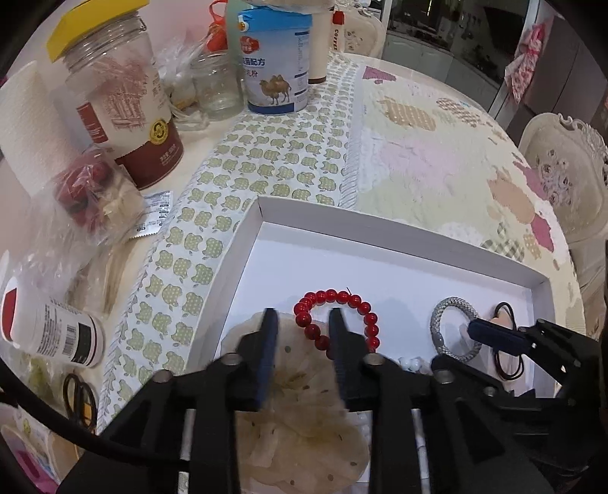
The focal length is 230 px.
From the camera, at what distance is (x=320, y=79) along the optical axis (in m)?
0.369

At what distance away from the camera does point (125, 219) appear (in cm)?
17.4

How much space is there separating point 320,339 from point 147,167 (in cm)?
26.2

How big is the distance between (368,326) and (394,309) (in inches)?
1.16

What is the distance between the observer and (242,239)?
17.5 centimetres

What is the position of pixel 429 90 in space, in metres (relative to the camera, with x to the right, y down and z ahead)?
(0.323, -0.426, 0.426)

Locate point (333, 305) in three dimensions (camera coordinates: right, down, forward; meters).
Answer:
(0.022, 0.038, 0.175)

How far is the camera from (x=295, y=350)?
13.2cm

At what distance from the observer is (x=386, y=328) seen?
0.547 feet

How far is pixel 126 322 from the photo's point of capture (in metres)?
0.159

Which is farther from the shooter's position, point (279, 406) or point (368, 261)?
point (368, 261)

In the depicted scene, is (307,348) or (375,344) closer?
(307,348)

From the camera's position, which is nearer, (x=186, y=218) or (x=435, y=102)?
(x=186, y=218)

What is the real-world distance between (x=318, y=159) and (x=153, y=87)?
0.211 metres

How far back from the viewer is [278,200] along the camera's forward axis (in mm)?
184

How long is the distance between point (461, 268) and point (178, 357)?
0.870 feet

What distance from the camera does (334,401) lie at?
0.388 ft
